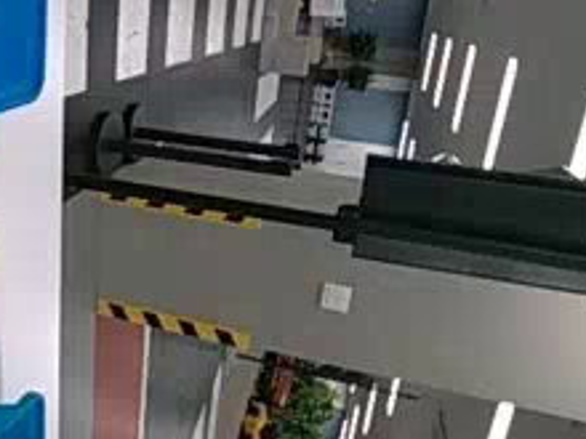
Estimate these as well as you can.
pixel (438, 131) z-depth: 29.7 ft
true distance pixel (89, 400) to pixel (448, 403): 14.4 ft
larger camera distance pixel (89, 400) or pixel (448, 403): pixel (448, 403)
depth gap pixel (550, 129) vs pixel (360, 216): 10.4 ft
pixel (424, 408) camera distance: 23.6 ft
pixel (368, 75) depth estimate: 36.6 ft
